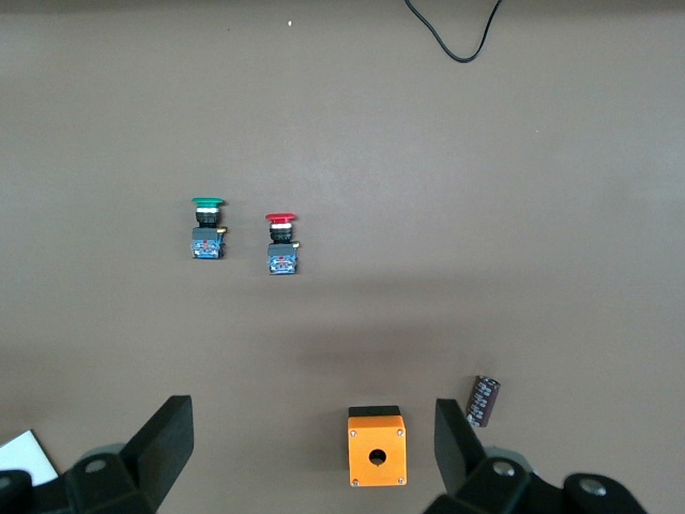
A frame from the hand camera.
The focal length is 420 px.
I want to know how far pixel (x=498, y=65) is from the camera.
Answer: 534 mm.
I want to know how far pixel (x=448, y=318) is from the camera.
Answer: 565 mm.
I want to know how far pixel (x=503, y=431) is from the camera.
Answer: 580 mm.
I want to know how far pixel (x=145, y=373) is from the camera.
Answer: 575 mm.
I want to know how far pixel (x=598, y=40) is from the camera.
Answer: 530 mm.
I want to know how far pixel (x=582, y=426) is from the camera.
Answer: 579 mm.
